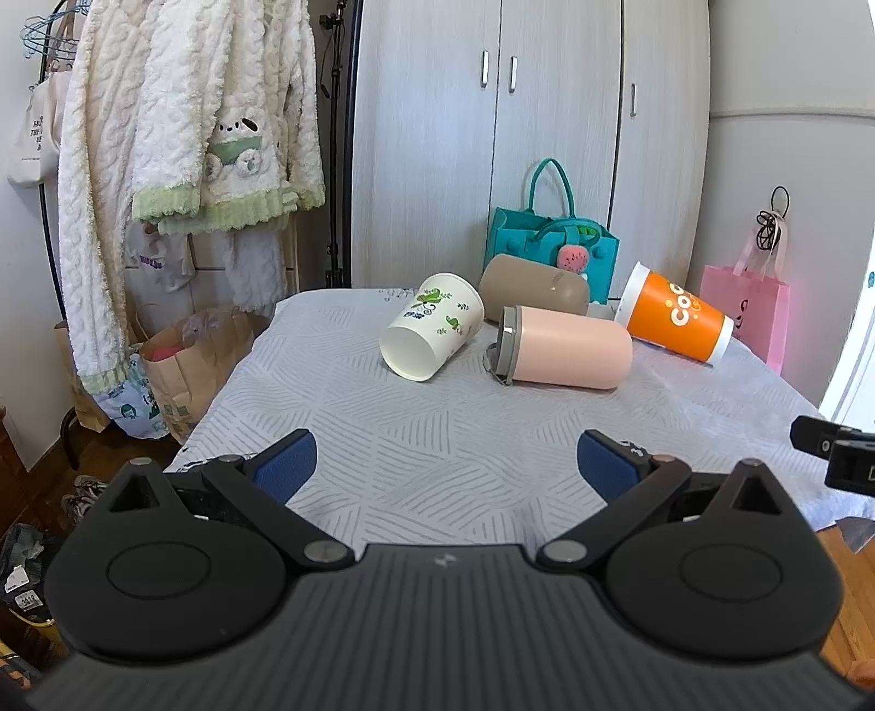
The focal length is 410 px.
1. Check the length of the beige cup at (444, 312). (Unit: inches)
4.0
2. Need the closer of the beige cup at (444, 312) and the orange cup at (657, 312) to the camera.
beige cup
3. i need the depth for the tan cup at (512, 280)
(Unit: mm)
415
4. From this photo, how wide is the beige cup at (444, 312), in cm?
5.5
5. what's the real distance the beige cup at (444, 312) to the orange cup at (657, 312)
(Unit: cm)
24.7
